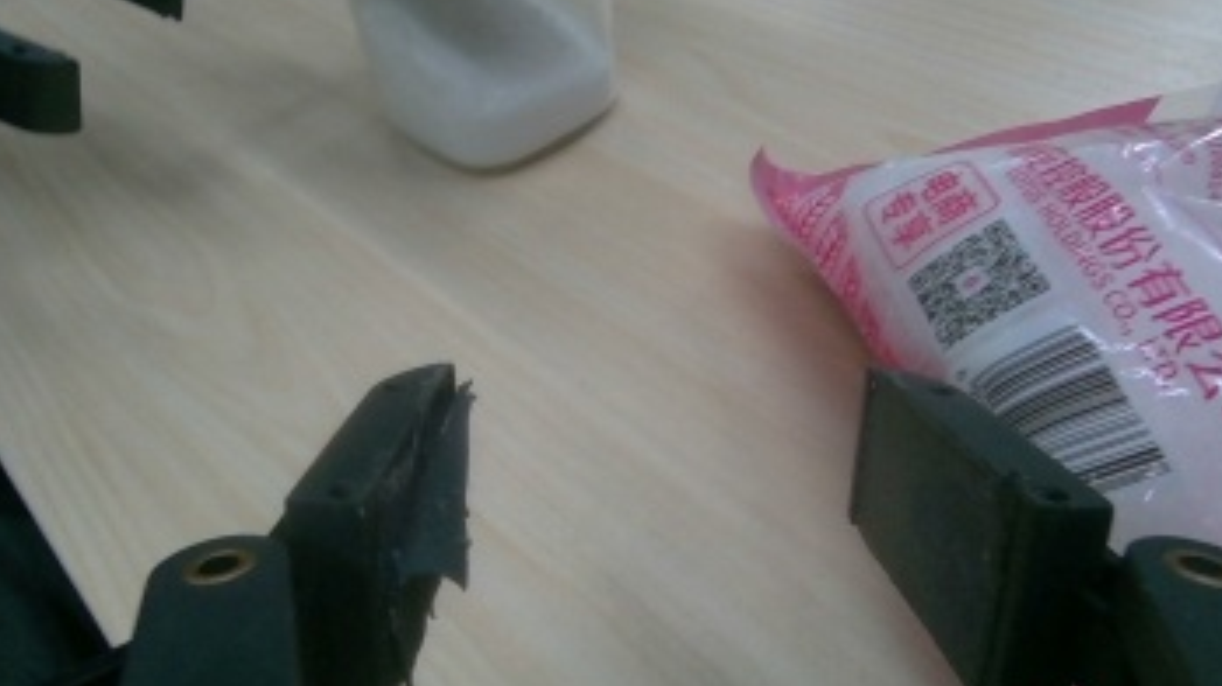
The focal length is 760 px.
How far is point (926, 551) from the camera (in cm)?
7.9
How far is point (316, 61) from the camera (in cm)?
32.2
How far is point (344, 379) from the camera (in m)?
0.206
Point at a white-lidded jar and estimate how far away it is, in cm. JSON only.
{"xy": [481, 15], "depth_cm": 21.9}
